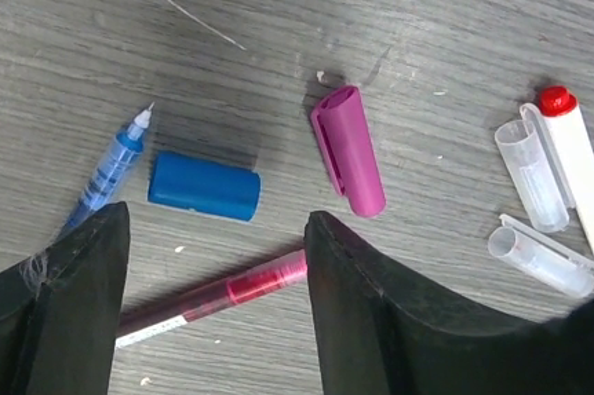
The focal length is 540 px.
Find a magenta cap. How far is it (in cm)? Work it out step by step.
Position in the image: (349, 149)
Opposite edges: (323, 158), (372, 147)
Size in pixels = sqrt((372 - 323)^2 + (158 - 147)^2) = 50 px
Physical size ≈ 1.4 cm
Depth = focal length * physical size / size in pixels = 540 * 1.4 / 50 = 15.1 cm
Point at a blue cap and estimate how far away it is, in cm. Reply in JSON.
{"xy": [204, 186], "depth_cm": 15.3}
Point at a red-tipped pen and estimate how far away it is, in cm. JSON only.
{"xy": [580, 176], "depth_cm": 16.7}
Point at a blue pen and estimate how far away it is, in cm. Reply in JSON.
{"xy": [106, 174], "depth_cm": 15.5}
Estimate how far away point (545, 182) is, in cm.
16.4
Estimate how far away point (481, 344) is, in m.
0.05
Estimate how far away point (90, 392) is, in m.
0.10
